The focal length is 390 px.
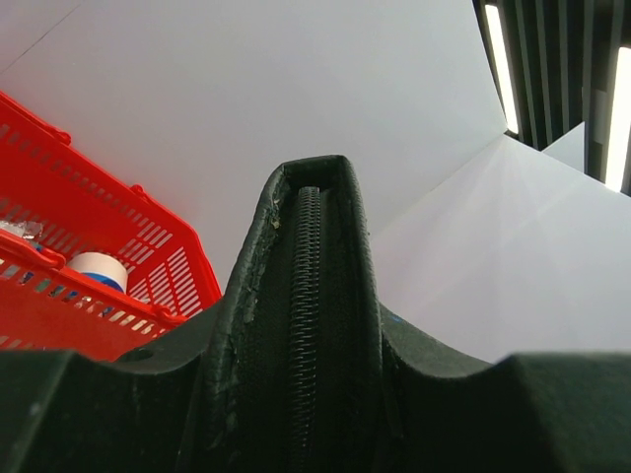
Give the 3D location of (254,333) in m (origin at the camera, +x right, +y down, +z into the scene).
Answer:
(-0.012, 0.022, 0.090)

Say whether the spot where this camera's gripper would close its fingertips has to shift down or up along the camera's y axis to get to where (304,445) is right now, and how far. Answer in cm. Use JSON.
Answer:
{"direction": "down", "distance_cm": 2.1}

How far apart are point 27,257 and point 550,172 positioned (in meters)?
0.97

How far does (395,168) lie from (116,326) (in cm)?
71.1

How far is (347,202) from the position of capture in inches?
3.85

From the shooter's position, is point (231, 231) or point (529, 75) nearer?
point (231, 231)

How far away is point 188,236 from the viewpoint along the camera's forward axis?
2.557 ft

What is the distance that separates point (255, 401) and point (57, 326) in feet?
1.58

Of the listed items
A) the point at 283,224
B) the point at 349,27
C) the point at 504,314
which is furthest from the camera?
the point at 504,314

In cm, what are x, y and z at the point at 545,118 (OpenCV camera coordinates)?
(171.6, -87.5, 275.8)

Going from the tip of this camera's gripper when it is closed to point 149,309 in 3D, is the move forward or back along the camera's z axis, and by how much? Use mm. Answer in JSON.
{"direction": "forward", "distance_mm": 328}

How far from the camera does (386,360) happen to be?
0.08m

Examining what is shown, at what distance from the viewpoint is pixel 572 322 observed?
27.57 inches

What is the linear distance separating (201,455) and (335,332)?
0.111 ft

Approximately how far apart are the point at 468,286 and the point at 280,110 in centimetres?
54.1

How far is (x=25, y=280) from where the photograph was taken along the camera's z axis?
40.8 cm

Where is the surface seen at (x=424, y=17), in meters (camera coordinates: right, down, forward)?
(0.229, -0.437, 0.750)

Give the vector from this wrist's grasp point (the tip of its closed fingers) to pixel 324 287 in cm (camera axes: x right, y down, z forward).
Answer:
(0.5, -0.7, -6.2)

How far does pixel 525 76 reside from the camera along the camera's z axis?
2.59 metres

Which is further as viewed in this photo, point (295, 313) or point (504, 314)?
point (504, 314)

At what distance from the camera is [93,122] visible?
623 millimetres

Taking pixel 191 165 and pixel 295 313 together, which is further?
pixel 191 165

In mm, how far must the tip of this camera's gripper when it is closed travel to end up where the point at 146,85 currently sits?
606

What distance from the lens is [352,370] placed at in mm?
76

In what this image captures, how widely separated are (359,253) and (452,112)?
946 millimetres

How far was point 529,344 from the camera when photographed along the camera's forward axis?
28.36 inches

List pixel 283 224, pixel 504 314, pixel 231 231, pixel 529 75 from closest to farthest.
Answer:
1. pixel 283 224
2. pixel 504 314
3. pixel 231 231
4. pixel 529 75
